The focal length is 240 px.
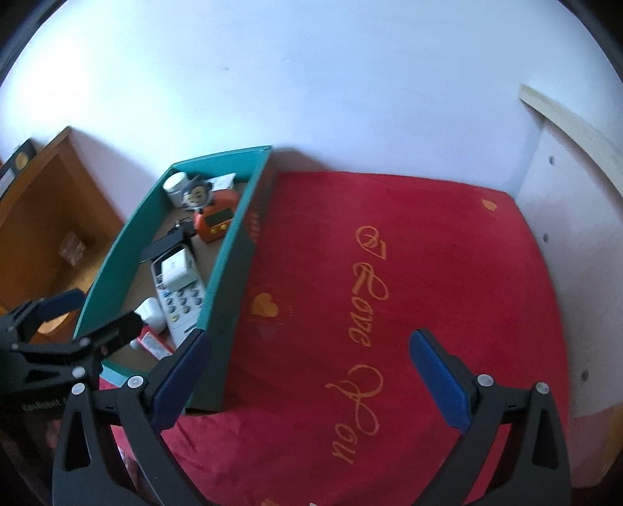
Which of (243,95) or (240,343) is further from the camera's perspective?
(243,95)

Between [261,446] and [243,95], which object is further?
[243,95]

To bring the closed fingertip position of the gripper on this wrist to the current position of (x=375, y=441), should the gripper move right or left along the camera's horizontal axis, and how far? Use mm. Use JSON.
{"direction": "right", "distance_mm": 48}

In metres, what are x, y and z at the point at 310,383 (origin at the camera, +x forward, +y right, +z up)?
(0.172, -0.001, -0.096)

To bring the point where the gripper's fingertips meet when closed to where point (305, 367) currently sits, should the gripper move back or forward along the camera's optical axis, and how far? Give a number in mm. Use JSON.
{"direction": "forward", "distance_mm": 51}

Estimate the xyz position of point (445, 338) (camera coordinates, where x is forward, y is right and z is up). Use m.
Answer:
(0.177, 0.117, -0.067)

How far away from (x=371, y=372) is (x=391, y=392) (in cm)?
2.4

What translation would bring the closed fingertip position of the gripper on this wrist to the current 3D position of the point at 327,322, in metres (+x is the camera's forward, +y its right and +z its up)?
(0.073, 0.013, -0.016)

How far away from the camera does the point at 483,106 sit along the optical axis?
0.661ft

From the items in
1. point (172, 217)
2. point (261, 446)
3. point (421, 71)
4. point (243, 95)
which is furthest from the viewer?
point (172, 217)

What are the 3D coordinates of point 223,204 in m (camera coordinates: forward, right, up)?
(0.249, -0.097, 0.063)

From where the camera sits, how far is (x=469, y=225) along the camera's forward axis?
0.245m

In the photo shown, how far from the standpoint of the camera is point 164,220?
1.046ft

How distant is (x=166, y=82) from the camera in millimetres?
227

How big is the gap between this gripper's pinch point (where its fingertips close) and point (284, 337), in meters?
0.078

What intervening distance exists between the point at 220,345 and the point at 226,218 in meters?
0.146

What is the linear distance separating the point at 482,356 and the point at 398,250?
0.451 ft

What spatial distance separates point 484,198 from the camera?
0.270 meters

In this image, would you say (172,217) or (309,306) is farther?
(172,217)

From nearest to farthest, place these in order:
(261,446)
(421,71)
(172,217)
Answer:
1. (261,446)
2. (421,71)
3. (172,217)

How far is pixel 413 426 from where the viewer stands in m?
0.140

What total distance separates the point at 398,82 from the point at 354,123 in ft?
0.270

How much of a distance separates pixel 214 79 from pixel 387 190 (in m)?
0.280

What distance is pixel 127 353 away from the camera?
194 millimetres

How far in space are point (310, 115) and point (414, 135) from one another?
0.141 m

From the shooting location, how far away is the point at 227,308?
0.193 meters

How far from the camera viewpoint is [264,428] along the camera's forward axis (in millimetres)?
152
